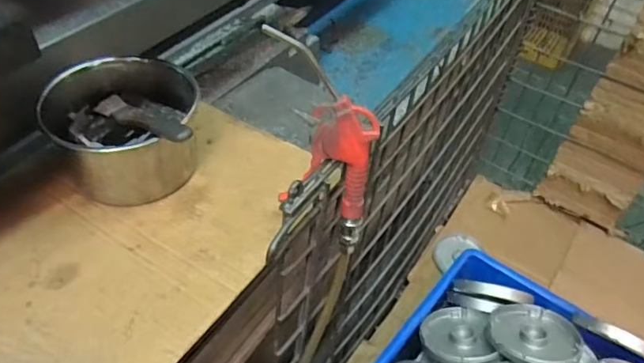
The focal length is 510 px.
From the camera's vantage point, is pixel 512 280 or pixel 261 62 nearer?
pixel 261 62

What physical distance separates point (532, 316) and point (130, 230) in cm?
67.2

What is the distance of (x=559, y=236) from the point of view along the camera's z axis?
1.37m

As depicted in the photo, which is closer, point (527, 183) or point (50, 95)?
point (50, 95)

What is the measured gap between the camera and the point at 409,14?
110.9 centimetres

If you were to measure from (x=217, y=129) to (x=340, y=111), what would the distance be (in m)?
0.23

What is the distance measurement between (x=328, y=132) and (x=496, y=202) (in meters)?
1.09

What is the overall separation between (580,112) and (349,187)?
93.5cm

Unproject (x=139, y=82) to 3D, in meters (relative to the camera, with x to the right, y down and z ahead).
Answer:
(-0.194, -0.105, 0.544)

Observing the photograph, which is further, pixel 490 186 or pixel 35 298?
pixel 490 186

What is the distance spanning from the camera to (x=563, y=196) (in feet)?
4.51

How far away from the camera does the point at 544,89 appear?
1.24 metres

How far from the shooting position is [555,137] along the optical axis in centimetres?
129.3

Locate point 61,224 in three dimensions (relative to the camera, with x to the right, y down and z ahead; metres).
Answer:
(-0.256, 0.042, 0.503)

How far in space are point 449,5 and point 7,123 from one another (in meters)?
0.91

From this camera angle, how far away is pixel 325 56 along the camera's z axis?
97.3cm

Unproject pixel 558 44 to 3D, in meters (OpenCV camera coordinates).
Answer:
(0.543, -0.314, 1.165)

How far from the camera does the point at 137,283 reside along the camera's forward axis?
45.9 cm

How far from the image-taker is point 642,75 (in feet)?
3.54

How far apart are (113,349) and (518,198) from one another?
1.25 m

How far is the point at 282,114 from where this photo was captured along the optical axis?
2.171 feet

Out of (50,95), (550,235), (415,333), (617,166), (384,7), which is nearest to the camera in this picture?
(50,95)

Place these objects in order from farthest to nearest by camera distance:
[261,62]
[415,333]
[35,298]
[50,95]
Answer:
1. [415,333]
2. [261,62]
3. [50,95]
4. [35,298]
